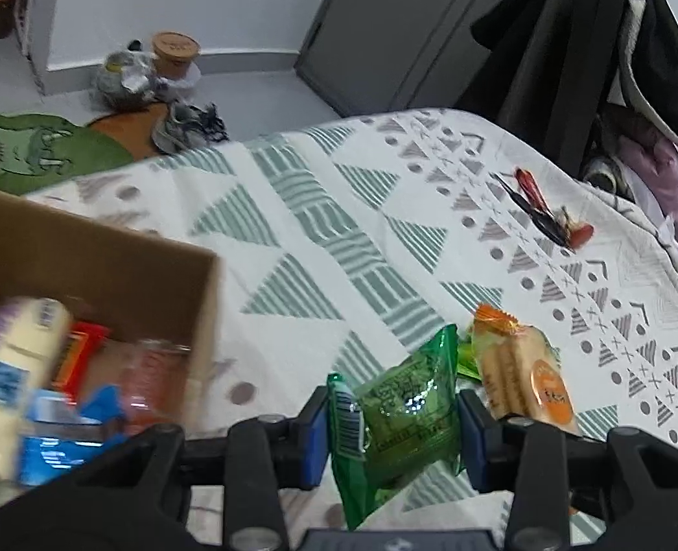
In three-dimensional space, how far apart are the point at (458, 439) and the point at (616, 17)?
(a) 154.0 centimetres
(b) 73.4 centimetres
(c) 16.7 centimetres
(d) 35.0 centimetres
b

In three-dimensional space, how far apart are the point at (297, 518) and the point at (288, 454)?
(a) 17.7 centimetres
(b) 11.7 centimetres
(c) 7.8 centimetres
a

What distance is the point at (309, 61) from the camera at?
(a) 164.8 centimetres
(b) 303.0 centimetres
a

